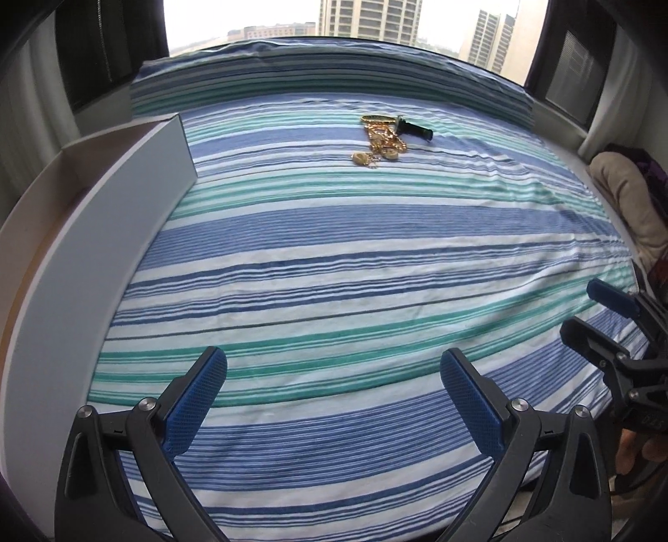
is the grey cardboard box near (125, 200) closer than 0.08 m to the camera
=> No.
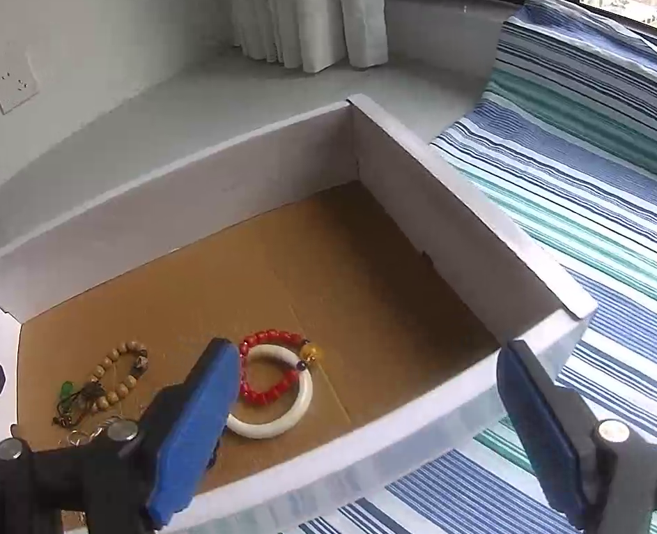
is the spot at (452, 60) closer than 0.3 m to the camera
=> No.
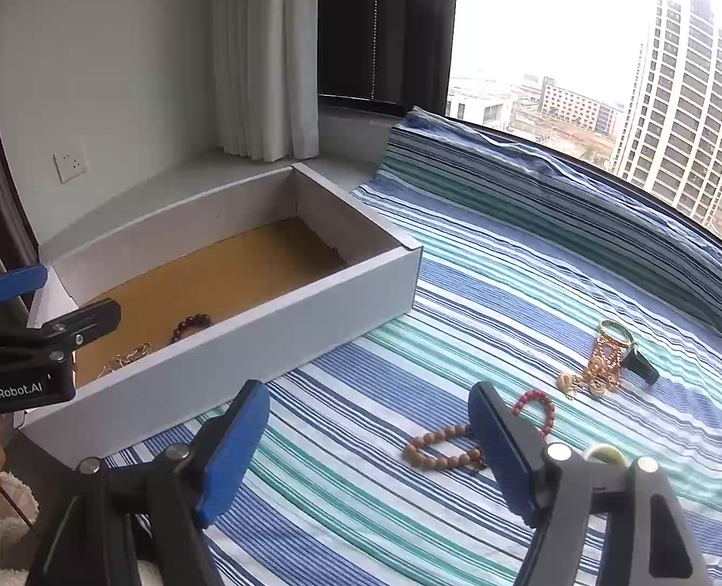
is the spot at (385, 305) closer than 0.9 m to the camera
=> Yes.
